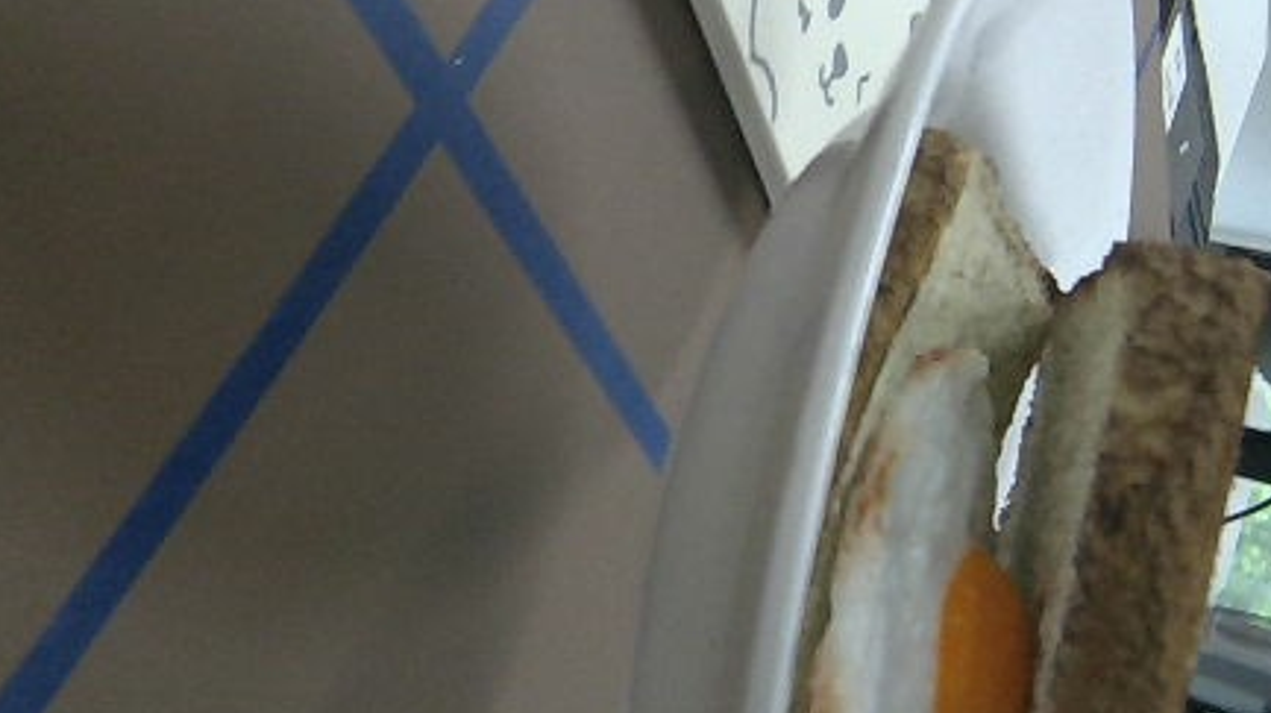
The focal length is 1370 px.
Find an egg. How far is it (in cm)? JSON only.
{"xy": [917, 676], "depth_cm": 13.1}
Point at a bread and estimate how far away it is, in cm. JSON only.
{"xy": [1131, 450], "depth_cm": 13.7}
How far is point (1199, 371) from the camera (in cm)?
14.0
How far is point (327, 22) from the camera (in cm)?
22.3
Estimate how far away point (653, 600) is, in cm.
15.1
